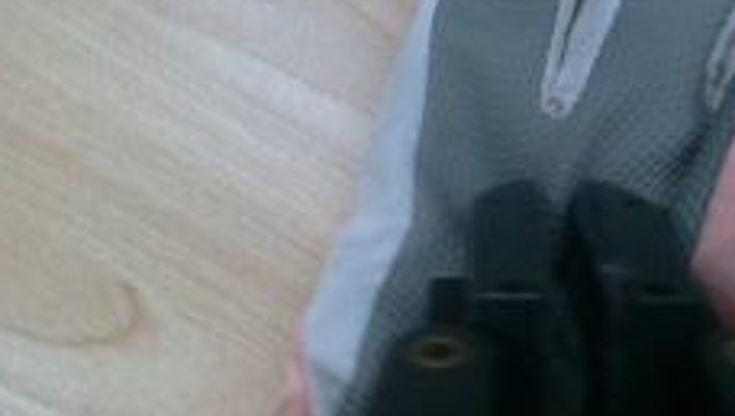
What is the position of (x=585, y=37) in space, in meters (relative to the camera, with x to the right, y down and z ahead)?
(0.031, -0.024, 0.096)

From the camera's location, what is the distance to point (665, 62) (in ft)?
0.30

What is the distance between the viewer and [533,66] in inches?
3.76

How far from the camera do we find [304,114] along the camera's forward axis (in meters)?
0.13

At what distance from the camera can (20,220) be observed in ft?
0.42

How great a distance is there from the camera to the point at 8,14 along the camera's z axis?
141mm

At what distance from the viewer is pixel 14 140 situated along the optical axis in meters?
0.13

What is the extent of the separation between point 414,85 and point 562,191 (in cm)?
2.5

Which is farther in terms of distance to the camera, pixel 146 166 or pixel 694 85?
pixel 146 166

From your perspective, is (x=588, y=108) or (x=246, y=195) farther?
(x=246, y=195)

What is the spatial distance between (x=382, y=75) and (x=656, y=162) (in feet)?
0.19

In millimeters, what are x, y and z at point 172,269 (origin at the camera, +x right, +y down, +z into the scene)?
(-32, 10, 124)

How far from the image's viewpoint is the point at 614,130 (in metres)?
0.09

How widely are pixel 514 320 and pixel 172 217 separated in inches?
2.87

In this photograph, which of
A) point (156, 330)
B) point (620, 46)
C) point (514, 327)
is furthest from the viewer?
point (156, 330)

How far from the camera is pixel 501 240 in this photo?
82 millimetres

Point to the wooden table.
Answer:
(46, 69)

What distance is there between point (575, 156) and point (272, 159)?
5.7 cm
